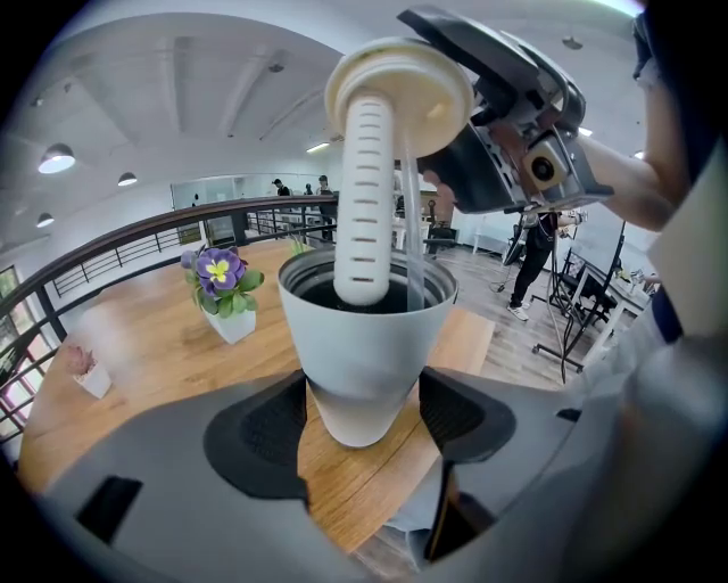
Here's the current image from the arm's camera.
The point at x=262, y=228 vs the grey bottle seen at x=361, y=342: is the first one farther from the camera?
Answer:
Yes
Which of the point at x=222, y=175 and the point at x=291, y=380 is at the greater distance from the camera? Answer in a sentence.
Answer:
Comparing the point at x=222, y=175 with the point at x=291, y=380, the object at greater depth is the point at x=222, y=175.
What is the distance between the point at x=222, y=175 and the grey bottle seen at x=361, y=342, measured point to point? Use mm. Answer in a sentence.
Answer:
The 3D distance between the point at x=222, y=175 and the grey bottle seen at x=361, y=342 comes to 6118 mm.
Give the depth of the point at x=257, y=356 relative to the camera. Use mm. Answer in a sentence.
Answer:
In this image, the depth of the point at x=257, y=356 is roughly 214 mm.
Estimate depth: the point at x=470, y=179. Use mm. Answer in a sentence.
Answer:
The scene depth at the point at x=470, y=179 is 111 mm.
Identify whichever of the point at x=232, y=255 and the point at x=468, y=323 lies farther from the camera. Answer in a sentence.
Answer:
Ranking the point at x=232, y=255 and the point at x=468, y=323 by depth, the farther comes out as the point at x=468, y=323.
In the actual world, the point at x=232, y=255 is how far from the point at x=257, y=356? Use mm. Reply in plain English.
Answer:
Straight-line distance, the point at x=232, y=255 to the point at x=257, y=356: 143 mm.
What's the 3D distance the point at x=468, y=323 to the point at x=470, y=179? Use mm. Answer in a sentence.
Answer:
From the point at x=468, y=323 to the point at x=470, y=179 it is 286 mm.
